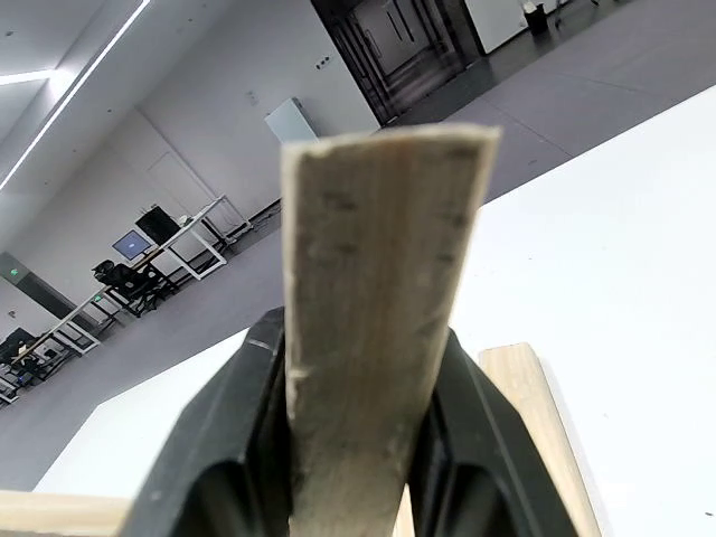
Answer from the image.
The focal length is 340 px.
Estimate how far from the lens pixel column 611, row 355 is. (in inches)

7.9 inches

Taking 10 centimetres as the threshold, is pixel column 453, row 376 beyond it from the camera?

no

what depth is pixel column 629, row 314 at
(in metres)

0.212 metres

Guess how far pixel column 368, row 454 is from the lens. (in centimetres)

6.3 centimetres

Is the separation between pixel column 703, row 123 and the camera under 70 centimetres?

yes

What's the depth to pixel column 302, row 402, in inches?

2.3 inches

